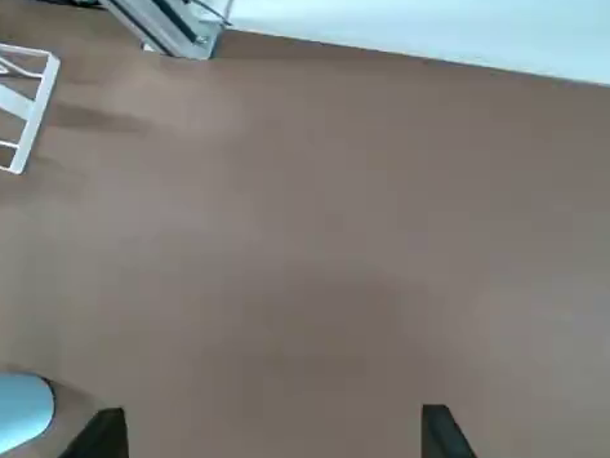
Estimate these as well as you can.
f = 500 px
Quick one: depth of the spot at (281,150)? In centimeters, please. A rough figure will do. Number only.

45

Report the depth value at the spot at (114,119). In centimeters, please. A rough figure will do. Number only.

50

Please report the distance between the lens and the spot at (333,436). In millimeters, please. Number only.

396

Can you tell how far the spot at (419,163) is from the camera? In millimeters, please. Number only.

414

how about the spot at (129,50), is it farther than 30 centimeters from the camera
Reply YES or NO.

YES.

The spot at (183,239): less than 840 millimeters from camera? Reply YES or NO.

YES.

